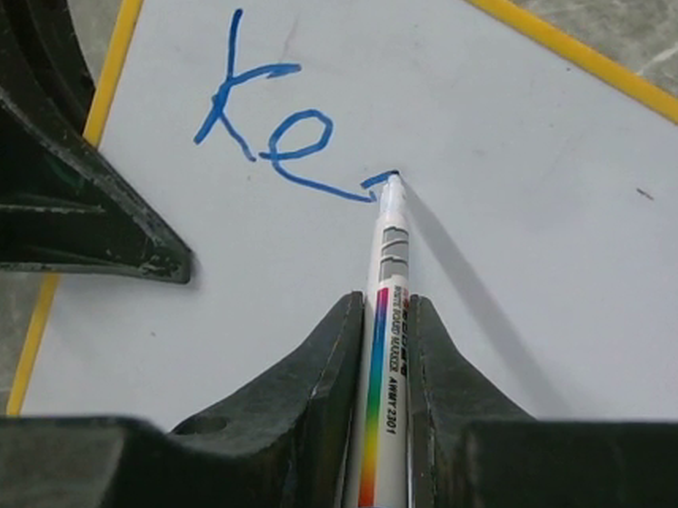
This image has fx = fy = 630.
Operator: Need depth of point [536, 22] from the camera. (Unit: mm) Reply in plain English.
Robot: Roughly 169 millimetres.
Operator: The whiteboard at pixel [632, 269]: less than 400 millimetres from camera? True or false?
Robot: true
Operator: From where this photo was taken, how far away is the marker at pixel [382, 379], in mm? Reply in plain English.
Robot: Around 114 millimetres.
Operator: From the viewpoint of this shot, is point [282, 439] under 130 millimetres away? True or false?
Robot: true
